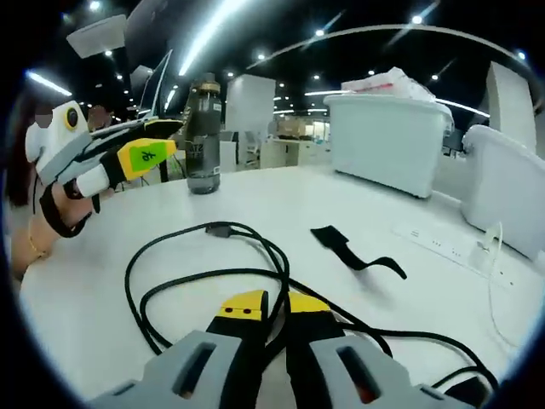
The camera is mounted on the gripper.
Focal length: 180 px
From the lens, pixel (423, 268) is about 15.4 centimeters away.
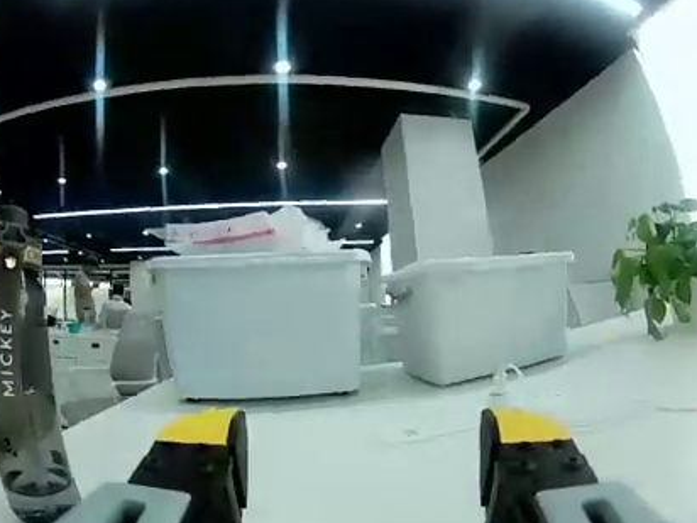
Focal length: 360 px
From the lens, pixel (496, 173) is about 412.6 centimeters away.
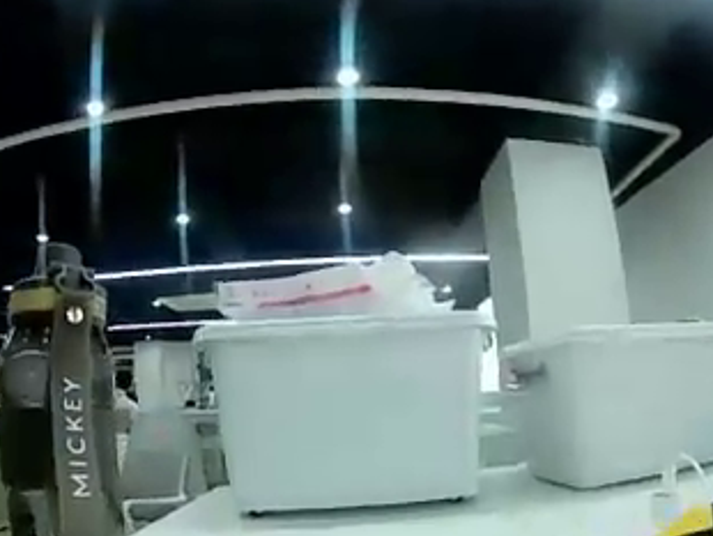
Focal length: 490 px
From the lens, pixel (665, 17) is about 208.7 centimeters away.
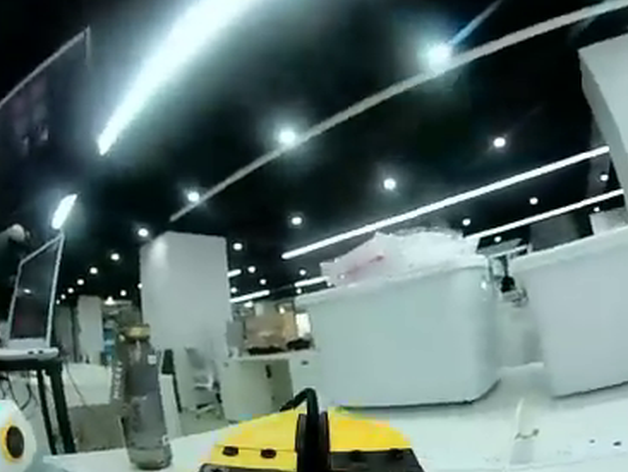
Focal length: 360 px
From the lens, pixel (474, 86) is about 309.5 centimeters away.
